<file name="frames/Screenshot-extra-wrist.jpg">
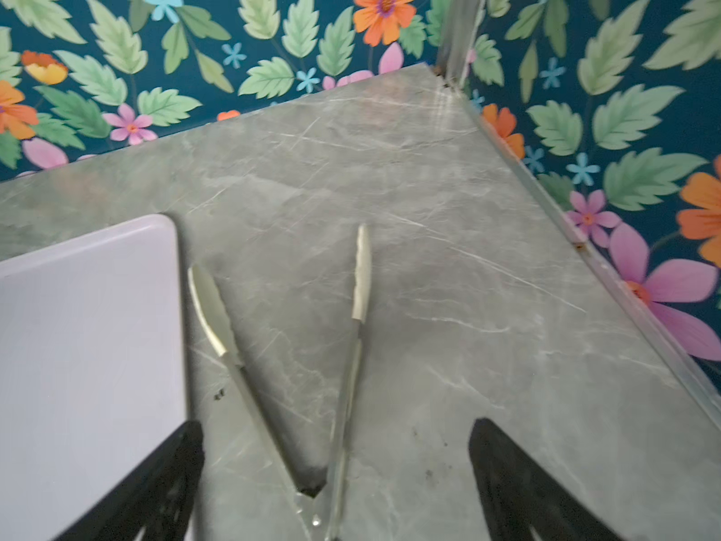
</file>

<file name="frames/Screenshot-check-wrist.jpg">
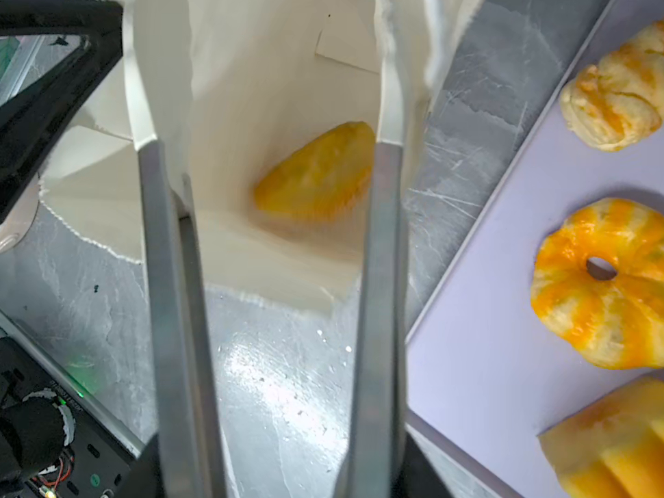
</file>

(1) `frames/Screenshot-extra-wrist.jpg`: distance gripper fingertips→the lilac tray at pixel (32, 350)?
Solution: The gap from the gripper tips to the lilac tray at pixel (32, 350) is around 33.5cm.
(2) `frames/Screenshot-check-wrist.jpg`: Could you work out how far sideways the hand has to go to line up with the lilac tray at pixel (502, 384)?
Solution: The horizontal offset in the image from the tool tip to the lilac tray at pixel (502, 384) is 17.4cm to the right.
